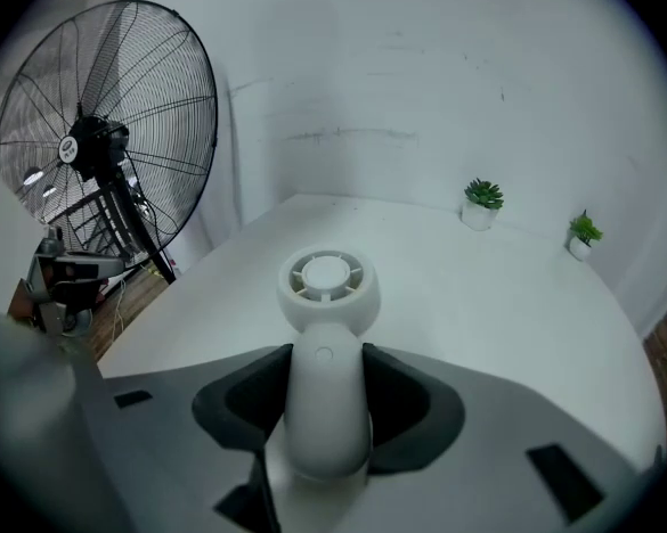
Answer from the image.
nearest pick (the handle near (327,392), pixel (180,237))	handle near (327,392)
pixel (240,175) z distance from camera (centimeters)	41.3
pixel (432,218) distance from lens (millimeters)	287
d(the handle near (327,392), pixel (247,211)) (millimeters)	531
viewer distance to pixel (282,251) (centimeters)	21.1
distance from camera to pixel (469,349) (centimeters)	10.7
